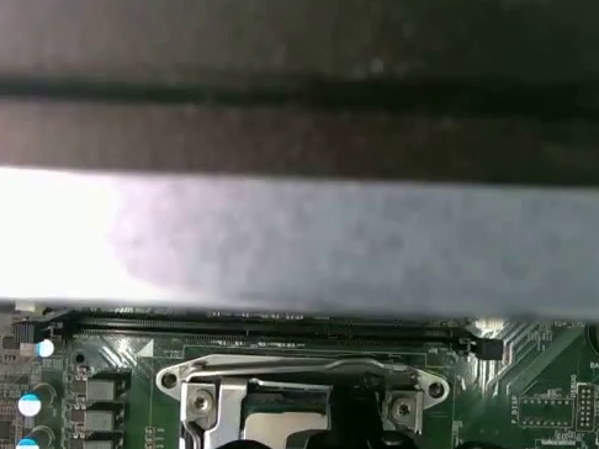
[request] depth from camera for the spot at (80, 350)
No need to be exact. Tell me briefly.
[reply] Approximately 18cm.
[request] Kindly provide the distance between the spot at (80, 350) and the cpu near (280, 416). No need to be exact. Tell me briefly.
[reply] About 7cm, straight-line.
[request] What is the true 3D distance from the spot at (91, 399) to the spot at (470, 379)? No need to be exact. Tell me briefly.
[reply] Straight line: 13cm.
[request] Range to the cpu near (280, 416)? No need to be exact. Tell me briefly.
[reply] Estimated at 17cm.
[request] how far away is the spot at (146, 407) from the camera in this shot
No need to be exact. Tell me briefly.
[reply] I'd estimate 18cm.
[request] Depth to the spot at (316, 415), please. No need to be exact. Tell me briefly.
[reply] Looks like 17cm.
